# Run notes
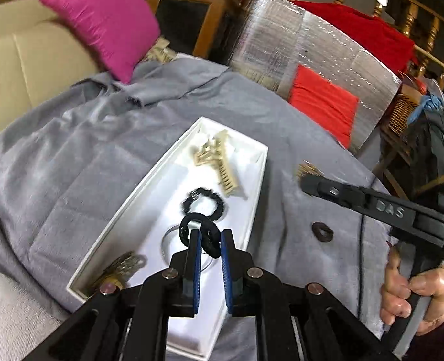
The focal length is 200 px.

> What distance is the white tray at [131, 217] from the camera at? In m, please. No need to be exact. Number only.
0.21
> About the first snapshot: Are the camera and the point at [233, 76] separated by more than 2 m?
no
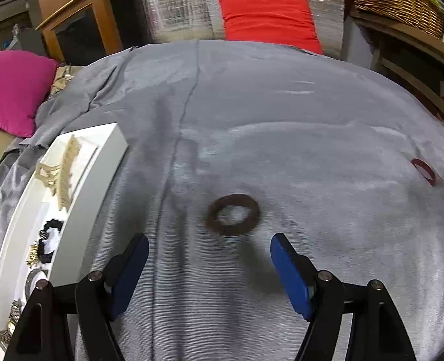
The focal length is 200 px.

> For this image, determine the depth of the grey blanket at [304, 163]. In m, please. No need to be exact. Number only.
0.21
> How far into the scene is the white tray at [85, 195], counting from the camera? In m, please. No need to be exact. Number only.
0.17
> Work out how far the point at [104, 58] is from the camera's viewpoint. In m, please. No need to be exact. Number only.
0.48
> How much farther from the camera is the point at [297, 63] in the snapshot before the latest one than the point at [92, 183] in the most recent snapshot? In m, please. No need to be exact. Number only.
0.74
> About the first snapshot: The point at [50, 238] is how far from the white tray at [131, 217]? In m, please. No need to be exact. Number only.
0.11
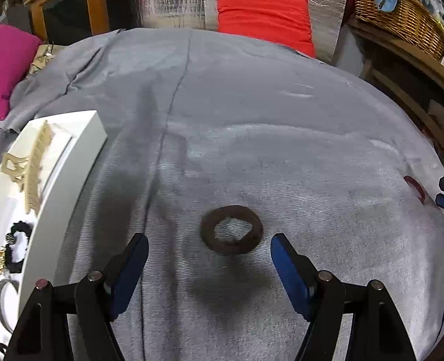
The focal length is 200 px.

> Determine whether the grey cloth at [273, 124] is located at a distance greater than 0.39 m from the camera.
no
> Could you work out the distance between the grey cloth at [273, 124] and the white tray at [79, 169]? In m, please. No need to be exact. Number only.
0.24
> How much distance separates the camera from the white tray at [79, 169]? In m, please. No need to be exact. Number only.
0.16
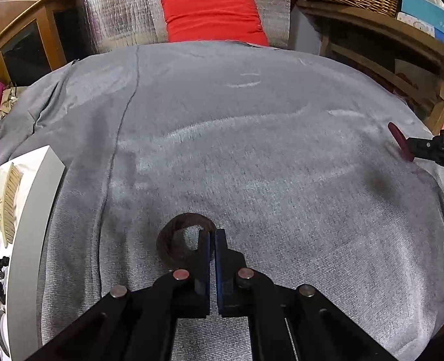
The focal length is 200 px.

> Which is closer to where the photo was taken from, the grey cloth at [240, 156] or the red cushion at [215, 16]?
grey cloth
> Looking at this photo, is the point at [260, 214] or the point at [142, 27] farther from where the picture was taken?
point at [142, 27]
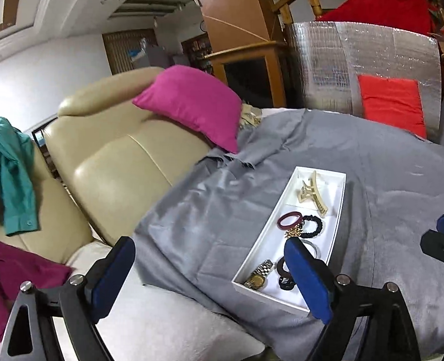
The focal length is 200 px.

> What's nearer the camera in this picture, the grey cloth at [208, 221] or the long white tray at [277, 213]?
long white tray
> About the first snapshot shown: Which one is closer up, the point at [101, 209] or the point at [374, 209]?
point at [374, 209]
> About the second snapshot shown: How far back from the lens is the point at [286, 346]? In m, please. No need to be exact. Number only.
0.10
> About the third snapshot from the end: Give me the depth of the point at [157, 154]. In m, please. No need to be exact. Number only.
0.21
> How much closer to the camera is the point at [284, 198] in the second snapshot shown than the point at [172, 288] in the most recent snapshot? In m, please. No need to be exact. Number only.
0.18
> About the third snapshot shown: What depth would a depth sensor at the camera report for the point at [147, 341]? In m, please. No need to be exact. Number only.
0.09
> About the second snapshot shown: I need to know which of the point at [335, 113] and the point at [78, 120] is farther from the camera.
point at [78, 120]
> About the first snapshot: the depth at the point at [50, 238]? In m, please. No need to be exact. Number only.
0.17
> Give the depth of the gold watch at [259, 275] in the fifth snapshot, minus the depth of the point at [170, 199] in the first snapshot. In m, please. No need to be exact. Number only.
0.06
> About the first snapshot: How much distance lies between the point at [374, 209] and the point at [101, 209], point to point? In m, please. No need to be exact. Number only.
0.28
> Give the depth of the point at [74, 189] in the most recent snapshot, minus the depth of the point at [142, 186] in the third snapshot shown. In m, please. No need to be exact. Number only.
0.32
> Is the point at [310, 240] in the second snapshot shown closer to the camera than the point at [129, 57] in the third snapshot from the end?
yes
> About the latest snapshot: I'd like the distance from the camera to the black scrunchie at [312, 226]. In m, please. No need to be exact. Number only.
0.37
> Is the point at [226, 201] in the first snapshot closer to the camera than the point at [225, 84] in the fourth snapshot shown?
yes
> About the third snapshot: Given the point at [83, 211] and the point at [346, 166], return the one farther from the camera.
point at [346, 166]
